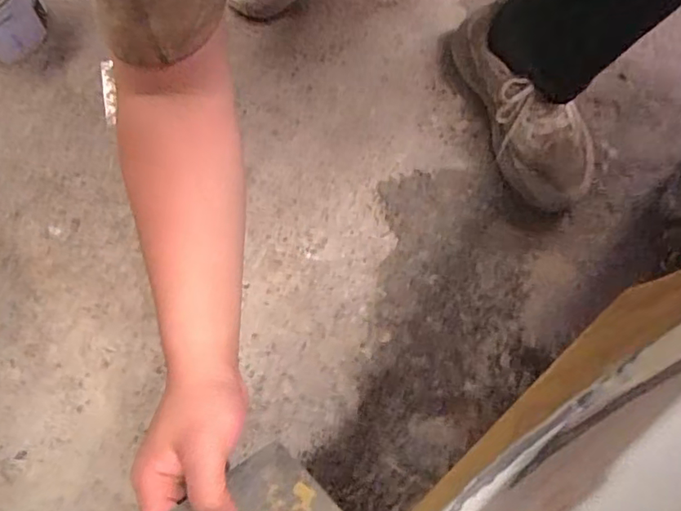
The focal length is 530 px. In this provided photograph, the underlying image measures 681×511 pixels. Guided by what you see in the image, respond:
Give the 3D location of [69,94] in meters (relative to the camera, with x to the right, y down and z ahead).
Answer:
(-0.373, -0.222, 0.694)

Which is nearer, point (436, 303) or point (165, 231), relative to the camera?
point (165, 231)

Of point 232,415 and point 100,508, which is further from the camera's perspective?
point 100,508

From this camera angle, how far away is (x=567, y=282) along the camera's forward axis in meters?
0.70

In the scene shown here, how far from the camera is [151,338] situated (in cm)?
62.0

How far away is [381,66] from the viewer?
761mm

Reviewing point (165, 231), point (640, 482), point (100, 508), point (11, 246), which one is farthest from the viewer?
point (11, 246)

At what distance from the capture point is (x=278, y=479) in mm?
366

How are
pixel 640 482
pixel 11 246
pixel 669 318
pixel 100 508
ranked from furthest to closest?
pixel 11 246 > pixel 100 508 > pixel 669 318 > pixel 640 482

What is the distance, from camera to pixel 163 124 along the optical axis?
406 millimetres

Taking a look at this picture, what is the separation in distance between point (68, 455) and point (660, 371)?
1.863 feet

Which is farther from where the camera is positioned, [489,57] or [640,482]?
[489,57]

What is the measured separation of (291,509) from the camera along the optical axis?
354 mm

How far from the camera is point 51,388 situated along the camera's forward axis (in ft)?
1.92

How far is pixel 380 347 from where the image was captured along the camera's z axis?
64.7cm

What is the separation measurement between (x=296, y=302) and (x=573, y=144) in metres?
0.39

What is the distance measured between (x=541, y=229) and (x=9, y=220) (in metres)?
0.68

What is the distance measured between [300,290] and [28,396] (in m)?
0.34

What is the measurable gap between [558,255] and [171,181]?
51.3cm

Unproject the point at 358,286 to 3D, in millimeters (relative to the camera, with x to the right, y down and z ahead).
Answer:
(18, 38, 663)

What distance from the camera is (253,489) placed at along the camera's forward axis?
13.94 inches

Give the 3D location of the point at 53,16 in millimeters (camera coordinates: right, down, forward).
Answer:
(-401, -334, 704)

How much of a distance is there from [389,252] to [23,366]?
46.5 centimetres
